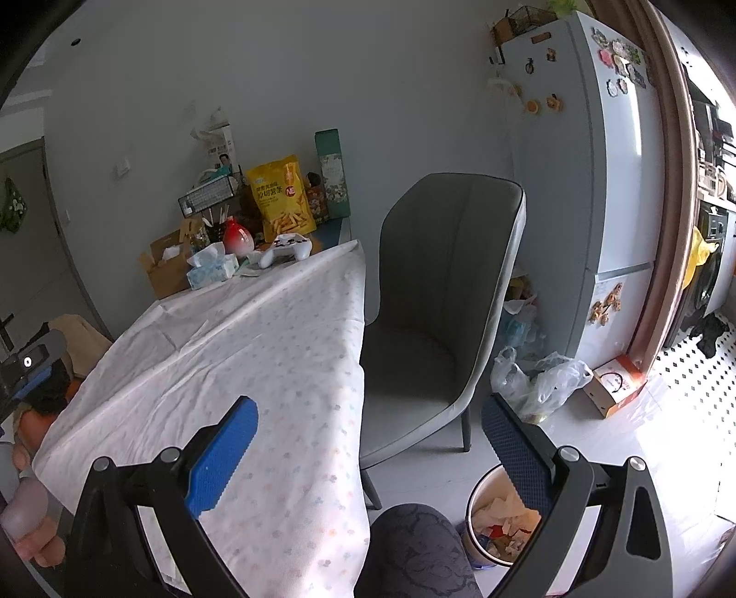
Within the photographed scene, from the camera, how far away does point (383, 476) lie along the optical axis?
34.89 inches

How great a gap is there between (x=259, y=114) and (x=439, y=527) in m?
1.334

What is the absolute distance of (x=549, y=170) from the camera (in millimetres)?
739

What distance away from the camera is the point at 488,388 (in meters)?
1.098

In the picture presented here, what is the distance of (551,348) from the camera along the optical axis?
3.204 ft

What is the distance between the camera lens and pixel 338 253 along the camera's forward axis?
65.3 cm

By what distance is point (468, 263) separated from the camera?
0.597 metres

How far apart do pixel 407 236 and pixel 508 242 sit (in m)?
0.354

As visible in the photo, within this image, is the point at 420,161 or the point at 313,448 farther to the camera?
the point at 420,161

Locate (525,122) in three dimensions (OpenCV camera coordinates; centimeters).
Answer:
(57.7, -71.1, 73.8)

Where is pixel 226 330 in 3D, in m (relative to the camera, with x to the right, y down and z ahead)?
(-0.265, 0.029, 0.483)

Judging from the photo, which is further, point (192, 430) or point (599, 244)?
point (599, 244)

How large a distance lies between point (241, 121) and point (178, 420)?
1096mm

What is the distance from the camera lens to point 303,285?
1.901 feet

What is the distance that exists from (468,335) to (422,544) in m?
0.435

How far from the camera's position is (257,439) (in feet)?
0.906

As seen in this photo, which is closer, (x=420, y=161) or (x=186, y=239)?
(x=186, y=239)
